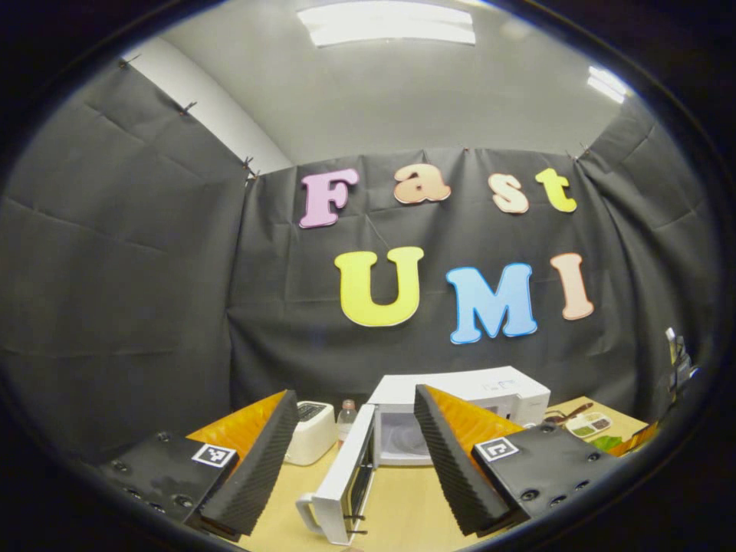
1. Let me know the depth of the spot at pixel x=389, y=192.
106.8 centimeters
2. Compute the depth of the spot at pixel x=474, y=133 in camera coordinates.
191.8 centimeters
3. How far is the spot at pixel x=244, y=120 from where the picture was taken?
171.9 centimeters
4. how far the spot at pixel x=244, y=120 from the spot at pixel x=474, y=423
274.3 centimeters
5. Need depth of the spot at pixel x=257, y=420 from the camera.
9.3 centimeters
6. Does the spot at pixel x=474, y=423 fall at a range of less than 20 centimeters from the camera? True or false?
True
